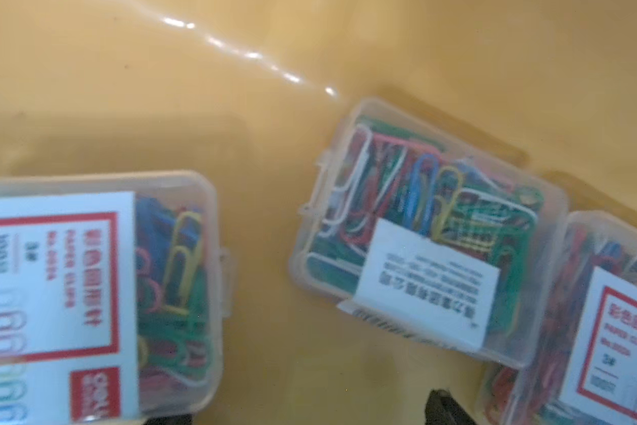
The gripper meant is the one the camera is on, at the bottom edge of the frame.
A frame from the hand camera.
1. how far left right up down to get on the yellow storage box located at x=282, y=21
Left by 0.3 inches, up by 3.6 inches
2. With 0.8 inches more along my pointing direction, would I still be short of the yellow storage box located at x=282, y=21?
Yes
